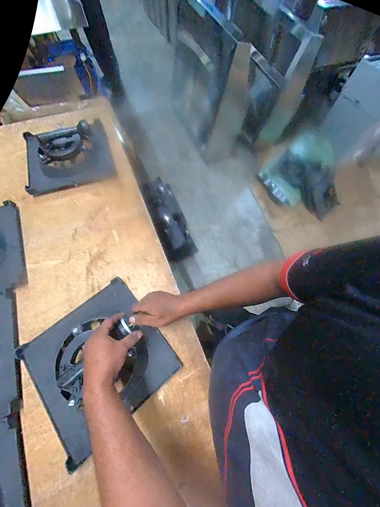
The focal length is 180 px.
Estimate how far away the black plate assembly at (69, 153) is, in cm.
66.6
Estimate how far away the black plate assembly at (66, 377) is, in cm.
43.8
